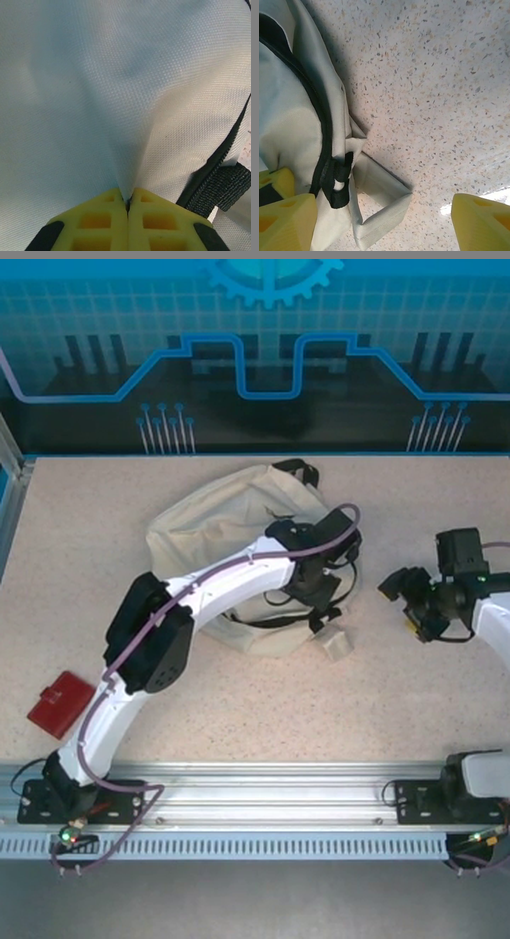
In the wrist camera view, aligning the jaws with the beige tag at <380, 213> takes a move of 0.2 cm to the left and 8.3 cm down.
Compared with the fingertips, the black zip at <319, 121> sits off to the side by 5.5 cm to the left.
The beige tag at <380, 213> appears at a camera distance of 18.9 cm.
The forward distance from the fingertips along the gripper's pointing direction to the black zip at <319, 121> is 9.6 cm.
